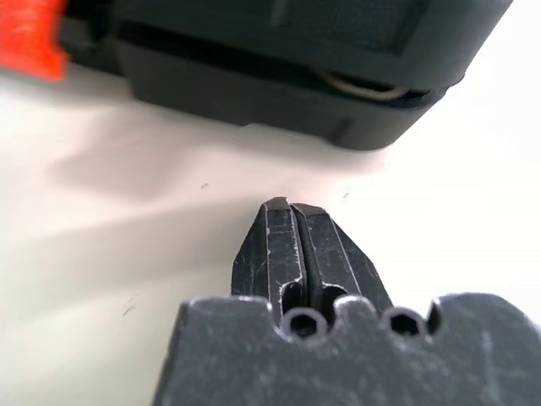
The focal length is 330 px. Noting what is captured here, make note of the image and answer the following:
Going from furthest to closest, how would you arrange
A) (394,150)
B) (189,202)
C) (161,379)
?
1. (394,150)
2. (189,202)
3. (161,379)

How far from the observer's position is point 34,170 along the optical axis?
0.335 ft

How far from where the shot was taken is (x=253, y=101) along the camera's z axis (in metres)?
0.100

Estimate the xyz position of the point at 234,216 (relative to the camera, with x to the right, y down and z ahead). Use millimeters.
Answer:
(-11, 5, 104)

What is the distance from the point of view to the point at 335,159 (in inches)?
4.72

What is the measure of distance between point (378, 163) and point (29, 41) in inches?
4.28

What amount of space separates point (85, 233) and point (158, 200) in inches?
0.88

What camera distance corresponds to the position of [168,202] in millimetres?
103

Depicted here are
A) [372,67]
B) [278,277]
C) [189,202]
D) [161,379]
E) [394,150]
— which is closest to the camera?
[161,379]

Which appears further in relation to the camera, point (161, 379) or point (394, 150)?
point (394, 150)

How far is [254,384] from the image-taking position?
4.0cm

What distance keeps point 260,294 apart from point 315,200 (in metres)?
0.058

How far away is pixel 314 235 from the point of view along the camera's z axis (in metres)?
0.072

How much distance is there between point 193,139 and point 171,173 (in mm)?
15

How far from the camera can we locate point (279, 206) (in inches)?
3.16

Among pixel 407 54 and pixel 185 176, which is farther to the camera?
pixel 185 176

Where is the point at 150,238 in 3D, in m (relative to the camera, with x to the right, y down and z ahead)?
(-0.035, 0.011, 0.098)

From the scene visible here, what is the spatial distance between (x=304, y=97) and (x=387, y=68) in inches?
0.90

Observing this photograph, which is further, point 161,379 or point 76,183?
point 76,183

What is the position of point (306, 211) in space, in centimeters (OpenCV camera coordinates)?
(0.9, 0.3, 8.1)

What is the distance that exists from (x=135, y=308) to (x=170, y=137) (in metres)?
0.056

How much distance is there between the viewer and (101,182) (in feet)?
0.339

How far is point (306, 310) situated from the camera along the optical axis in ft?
0.176
